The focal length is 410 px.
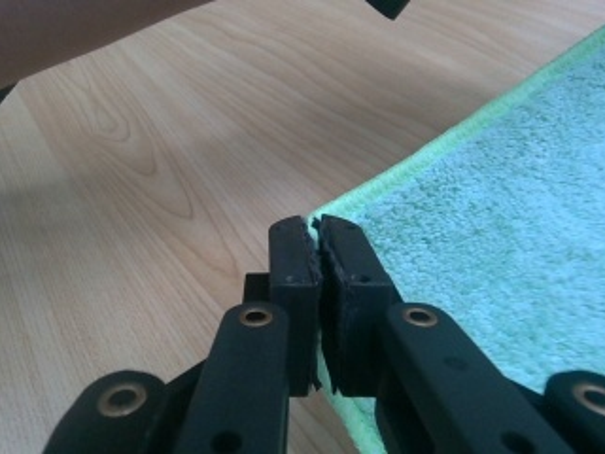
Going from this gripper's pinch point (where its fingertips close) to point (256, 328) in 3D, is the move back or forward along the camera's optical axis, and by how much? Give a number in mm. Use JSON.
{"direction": "back", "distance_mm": 46}

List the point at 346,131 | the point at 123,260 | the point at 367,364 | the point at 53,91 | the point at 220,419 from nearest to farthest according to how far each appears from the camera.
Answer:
the point at 220,419
the point at 367,364
the point at 123,260
the point at 346,131
the point at 53,91

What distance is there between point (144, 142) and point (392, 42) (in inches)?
6.94

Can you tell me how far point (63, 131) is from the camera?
23.4cm

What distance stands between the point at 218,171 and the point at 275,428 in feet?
0.557

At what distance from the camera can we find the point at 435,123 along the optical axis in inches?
8.71

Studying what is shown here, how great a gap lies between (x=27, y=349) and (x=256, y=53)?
0.224m

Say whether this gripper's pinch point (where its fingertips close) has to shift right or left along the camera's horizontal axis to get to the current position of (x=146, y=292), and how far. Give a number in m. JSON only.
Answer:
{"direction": "left", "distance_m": 0.064}

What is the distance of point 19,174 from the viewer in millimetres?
210

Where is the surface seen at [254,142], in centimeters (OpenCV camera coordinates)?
(-2.6, -4.5, 21.8)

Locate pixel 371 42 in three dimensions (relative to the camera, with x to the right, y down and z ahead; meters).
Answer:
(0.046, -0.125, 0.281)

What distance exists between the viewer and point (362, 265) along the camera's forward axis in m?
0.080

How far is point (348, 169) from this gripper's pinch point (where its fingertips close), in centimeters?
9.7

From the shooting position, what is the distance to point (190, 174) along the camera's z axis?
20.4 cm

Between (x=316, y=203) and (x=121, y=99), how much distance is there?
154mm

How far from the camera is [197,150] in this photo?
216mm

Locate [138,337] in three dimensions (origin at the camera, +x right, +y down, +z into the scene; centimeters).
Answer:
(-6.1, 4.1, 14.8)

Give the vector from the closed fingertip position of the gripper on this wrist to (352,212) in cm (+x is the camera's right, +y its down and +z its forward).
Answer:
(1.3, -1.0, 0.8)

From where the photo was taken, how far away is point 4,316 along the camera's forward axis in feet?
0.510

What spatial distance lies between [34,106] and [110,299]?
0.563 ft

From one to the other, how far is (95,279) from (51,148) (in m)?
0.105

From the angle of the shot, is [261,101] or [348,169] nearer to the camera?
[348,169]

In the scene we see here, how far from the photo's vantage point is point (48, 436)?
0.127 metres

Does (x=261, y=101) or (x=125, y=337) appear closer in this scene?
(x=125, y=337)

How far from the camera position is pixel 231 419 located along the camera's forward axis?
1.94 inches

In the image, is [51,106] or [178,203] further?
[51,106]

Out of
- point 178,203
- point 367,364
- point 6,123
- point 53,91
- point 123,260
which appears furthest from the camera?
point 53,91
